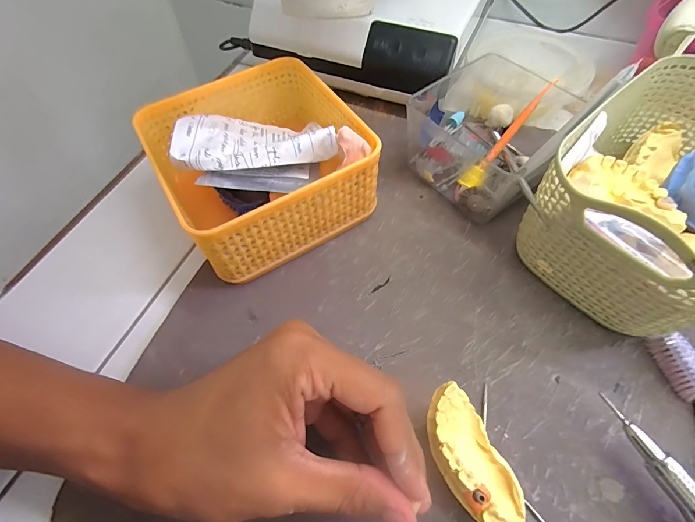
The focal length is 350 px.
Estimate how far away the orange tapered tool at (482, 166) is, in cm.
24.8
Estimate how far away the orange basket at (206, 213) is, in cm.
25.4
